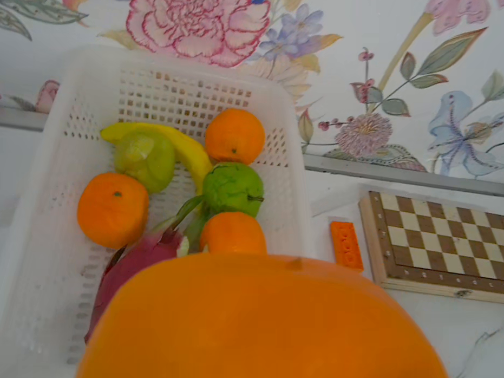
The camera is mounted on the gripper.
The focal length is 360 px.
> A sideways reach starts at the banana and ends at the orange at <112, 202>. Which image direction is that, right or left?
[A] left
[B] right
A
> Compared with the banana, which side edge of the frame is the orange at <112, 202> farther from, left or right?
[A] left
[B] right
B
